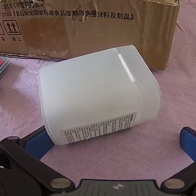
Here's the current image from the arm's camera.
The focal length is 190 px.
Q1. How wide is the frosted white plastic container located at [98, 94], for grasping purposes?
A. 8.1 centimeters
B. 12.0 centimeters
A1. A. 8.1 centimeters

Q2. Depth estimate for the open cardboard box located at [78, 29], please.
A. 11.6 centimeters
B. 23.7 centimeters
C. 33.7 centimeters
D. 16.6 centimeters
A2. D. 16.6 centimeters

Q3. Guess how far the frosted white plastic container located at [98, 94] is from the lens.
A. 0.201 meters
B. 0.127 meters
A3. B. 0.127 meters

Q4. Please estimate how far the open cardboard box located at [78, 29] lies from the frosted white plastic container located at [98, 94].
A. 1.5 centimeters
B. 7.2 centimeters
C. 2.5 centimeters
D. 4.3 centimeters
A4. B. 7.2 centimeters

